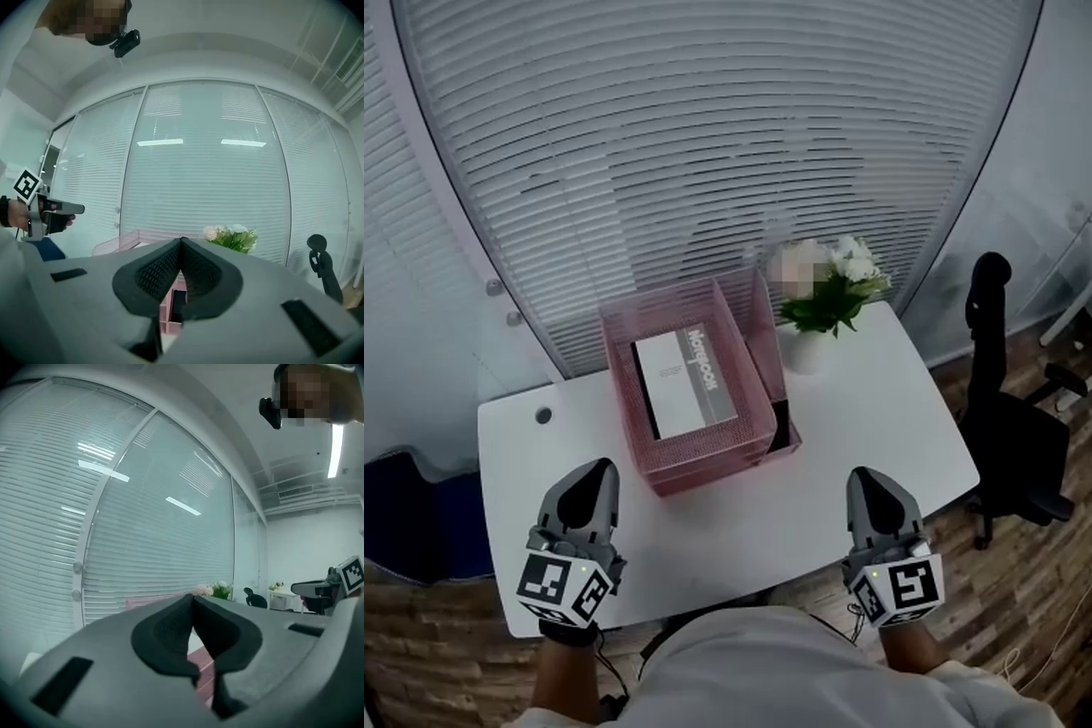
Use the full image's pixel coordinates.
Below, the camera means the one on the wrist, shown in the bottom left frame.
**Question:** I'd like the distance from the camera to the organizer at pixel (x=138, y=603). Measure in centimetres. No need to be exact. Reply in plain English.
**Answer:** Close to 38 centimetres.

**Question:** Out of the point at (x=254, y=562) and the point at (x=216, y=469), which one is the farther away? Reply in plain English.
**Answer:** I think the point at (x=254, y=562).

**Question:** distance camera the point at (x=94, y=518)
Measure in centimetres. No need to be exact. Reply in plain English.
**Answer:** 34 centimetres from the camera.

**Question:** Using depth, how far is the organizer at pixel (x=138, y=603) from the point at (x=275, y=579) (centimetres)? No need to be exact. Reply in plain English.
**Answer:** approx 332 centimetres

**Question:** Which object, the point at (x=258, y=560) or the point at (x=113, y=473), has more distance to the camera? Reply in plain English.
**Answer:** The point at (x=258, y=560) is further away.

